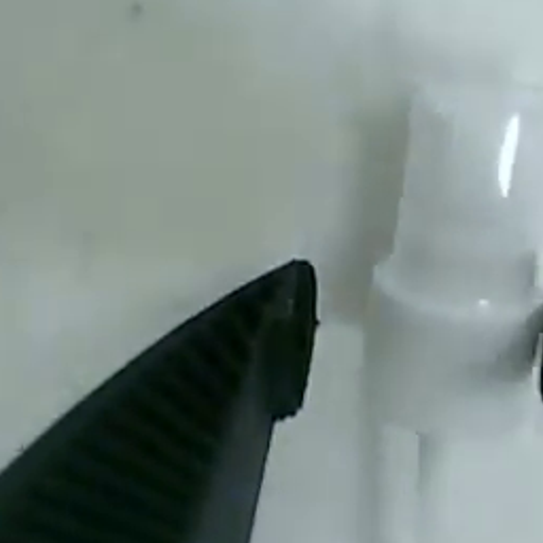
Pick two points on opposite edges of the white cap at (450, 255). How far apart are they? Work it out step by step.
Actual span ~ 1.9 cm
Edges: (394, 250), (535, 265)
Apparent span = sqrt((535 - 394)**2 + (265 - 250)**2) = 142 px
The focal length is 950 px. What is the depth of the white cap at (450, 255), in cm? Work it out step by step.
Distance from the camera = focal length * actual span / apparent span = 950 * 1.9 / 142 = 12.7 cm
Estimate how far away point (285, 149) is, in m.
0.140
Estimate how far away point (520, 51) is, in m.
0.136
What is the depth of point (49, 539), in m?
0.087
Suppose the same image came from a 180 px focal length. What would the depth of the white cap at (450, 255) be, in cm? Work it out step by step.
Distance from the camera = focal length * actual span / apparent span = 180 * 1.9 / 142 = 2.4 cm
